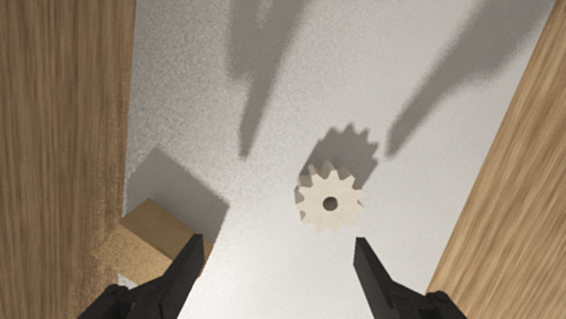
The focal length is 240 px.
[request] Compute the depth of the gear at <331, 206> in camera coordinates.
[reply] about 15.8 cm
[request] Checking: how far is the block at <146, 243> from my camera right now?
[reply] about 14.4 cm
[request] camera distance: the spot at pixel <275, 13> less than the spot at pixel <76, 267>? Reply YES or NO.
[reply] YES
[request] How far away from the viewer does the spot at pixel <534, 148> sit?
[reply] about 16.8 cm
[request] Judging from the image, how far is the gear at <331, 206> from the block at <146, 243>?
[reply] about 11.6 cm
